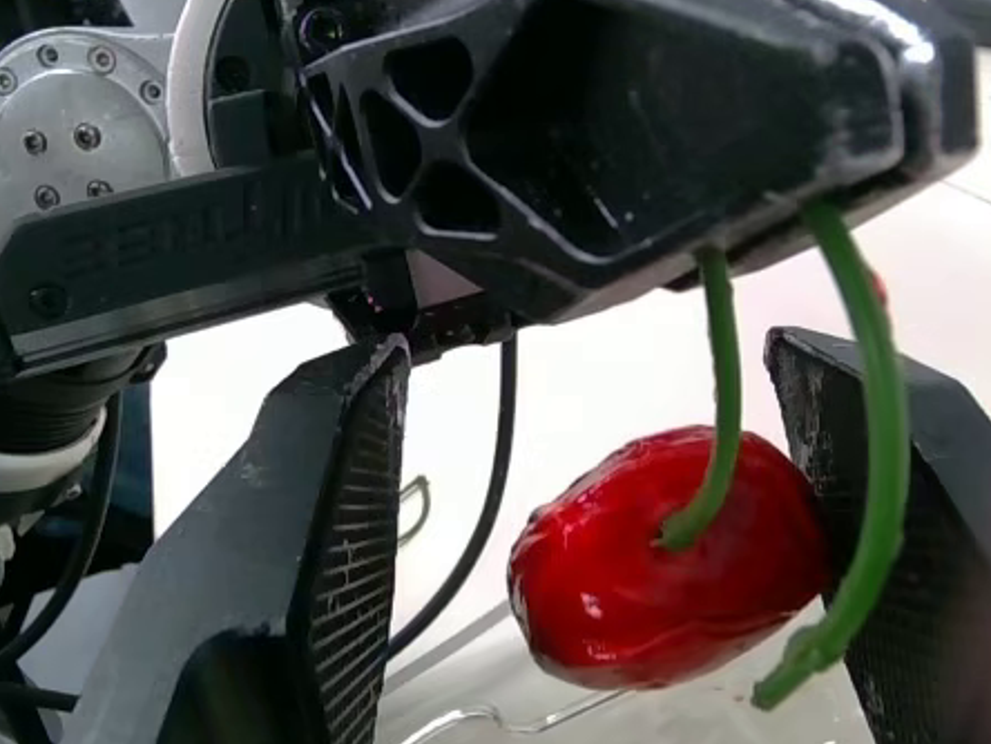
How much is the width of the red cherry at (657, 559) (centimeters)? 2.0 cm
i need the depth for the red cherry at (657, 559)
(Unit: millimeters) 76 mm
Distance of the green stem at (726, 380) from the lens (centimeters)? 7.5 cm
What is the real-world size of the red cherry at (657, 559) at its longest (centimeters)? 3.0 cm
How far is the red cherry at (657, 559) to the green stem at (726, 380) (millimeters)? 17 mm
